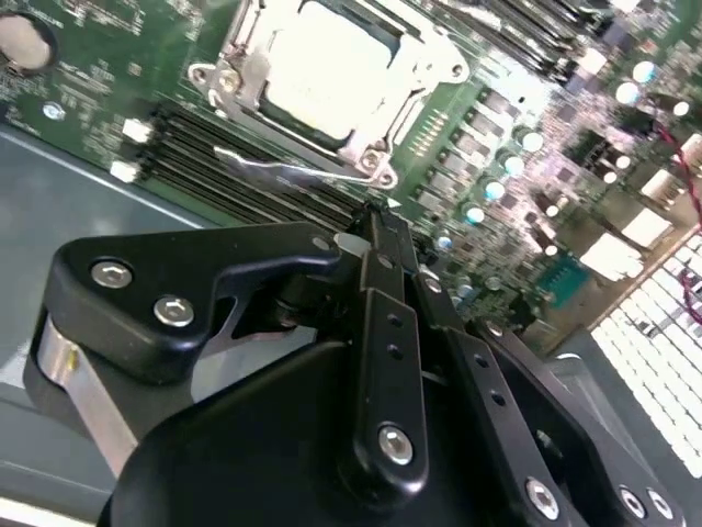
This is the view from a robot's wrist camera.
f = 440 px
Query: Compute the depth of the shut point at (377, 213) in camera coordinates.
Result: 15.8 centimeters.
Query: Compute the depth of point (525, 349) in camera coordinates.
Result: 12.1 centimeters.
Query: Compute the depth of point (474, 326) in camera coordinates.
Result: 11.9 centimeters.
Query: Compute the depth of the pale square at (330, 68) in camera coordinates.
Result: 17.8 centimeters.
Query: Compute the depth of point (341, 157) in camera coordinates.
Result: 19.8 centimeters.
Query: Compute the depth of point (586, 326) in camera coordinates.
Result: 21.1 centimeters.
